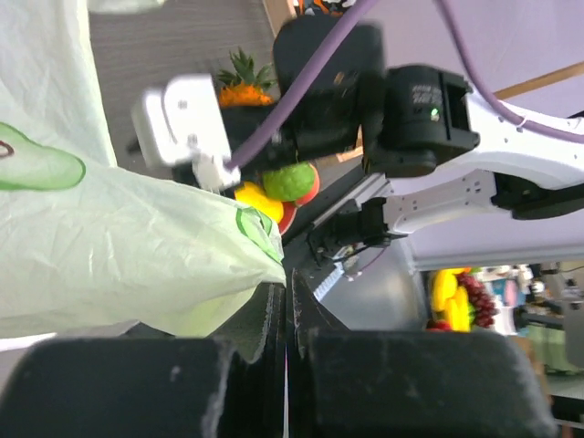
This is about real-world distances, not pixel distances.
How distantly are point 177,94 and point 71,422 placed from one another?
202 mm

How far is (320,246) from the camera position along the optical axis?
680mm

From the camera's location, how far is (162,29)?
49.5 cm

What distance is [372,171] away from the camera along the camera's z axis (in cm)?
28.9

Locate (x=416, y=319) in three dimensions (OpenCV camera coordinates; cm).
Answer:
(32.5, 25.9, 93.7)

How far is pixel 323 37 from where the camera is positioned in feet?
0.706

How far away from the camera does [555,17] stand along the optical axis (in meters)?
0.645

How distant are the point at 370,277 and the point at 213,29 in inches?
22.64

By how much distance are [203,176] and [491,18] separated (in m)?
0.750

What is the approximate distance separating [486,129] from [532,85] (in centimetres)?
47.5

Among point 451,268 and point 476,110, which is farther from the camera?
point 451,268

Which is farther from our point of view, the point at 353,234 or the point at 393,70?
the point at 353,234

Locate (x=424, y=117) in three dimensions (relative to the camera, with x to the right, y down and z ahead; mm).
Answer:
(95, -75, 258)

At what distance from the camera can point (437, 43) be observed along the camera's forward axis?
2.511ft

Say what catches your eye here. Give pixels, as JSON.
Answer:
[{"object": "bag", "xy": [110, 237]}]

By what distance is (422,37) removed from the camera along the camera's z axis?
77.6cm

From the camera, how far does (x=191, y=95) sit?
8.21 inches

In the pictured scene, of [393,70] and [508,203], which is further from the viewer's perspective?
[508,203]
